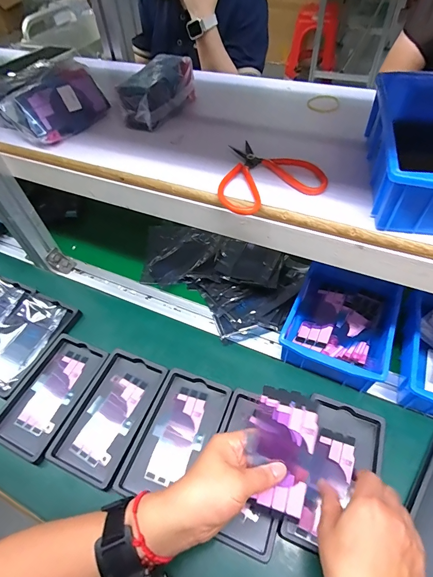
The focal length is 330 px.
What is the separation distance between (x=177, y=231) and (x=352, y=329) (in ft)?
1.17

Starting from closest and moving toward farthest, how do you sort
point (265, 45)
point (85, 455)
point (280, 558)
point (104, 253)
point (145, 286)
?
point (280, 558) → point (85, 455) → point (145, 286) → point (104, 253) → point (265, 45)

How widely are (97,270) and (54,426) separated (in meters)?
0.28

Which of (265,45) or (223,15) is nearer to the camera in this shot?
(223,15)

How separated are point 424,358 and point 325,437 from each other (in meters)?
0.19

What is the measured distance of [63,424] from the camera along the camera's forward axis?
43.0 cm

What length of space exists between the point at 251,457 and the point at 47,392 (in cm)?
30.6

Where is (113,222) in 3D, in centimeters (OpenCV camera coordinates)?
(-20.7, -13.2, 66.5)

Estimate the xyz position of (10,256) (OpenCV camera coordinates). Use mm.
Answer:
(-413, -63, 660)

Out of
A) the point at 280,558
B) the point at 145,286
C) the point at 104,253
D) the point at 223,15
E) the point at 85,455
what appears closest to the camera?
the point at 280,558

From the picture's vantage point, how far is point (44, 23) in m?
1.16

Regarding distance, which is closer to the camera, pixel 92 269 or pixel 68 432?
pixel 68 432

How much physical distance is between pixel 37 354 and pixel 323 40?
2.66 metres

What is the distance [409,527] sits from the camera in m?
0.29

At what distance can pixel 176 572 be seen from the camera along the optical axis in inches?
13.17

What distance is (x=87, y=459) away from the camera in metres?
0.41

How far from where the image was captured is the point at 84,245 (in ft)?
2.14

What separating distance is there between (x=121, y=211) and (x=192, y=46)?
0.56 meters

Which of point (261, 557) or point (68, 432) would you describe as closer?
point (261, 557)

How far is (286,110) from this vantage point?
0.47m

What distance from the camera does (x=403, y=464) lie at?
1.262 feet

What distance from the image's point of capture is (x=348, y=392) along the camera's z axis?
17.09 inches

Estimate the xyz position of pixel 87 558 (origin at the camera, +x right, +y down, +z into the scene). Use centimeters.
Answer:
(-11.6, 24.4, 29.9)
